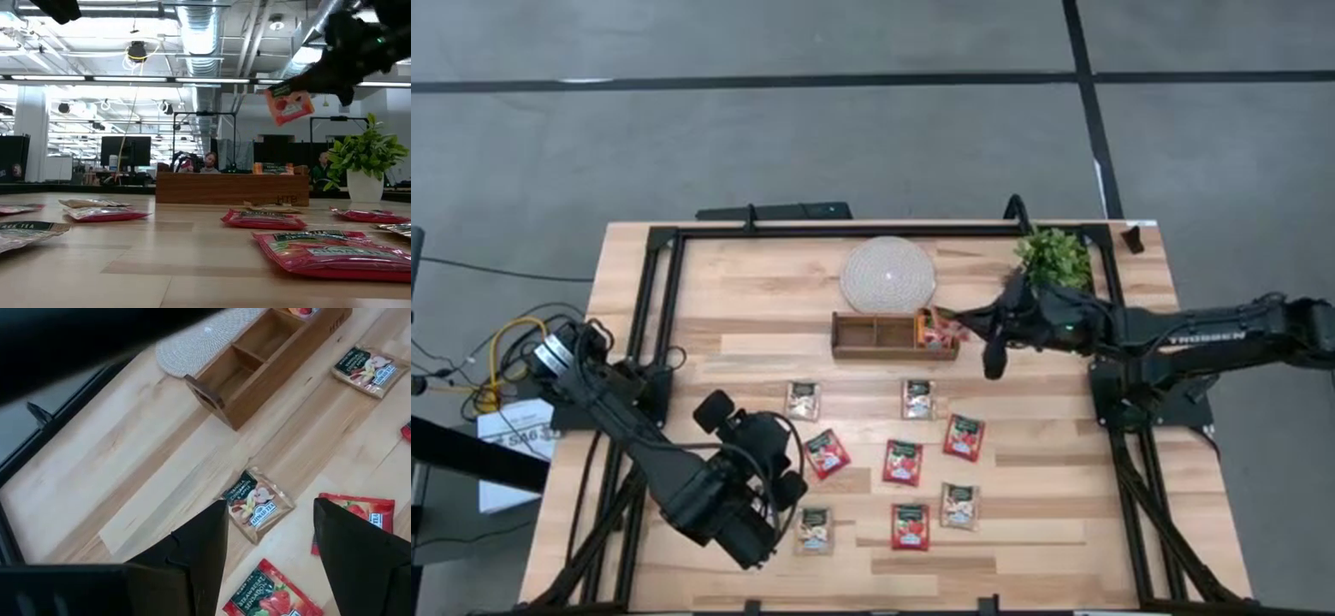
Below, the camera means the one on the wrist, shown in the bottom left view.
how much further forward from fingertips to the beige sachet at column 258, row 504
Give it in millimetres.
185 mm
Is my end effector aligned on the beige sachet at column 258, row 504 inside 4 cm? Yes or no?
no
